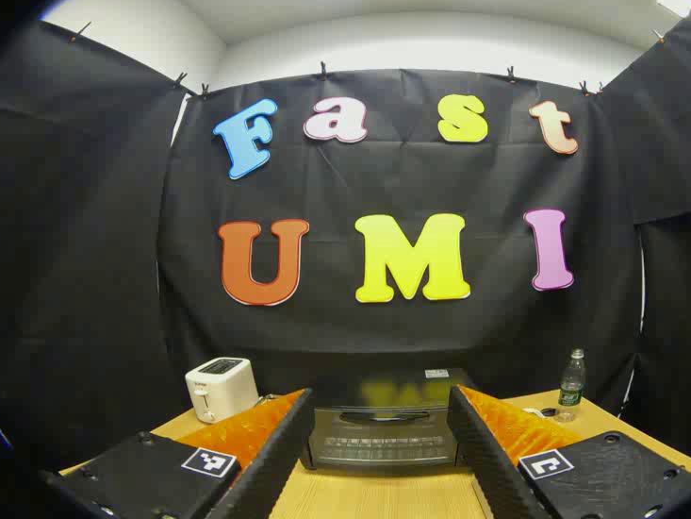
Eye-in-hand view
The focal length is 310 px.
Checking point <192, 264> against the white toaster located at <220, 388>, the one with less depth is the white toaster located at <220, 388>.
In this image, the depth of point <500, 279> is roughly 832 millimeters.
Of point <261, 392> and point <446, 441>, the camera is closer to point <446, 441>.
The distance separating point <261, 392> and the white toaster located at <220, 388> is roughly 313 millimeters.
